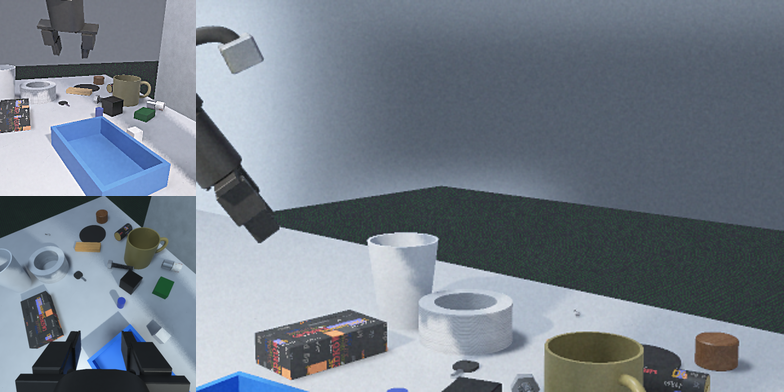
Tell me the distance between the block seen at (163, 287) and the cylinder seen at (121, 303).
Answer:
12.8 cm
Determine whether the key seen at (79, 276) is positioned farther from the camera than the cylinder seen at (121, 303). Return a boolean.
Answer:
true
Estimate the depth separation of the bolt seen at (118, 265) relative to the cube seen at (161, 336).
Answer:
10.1 cm
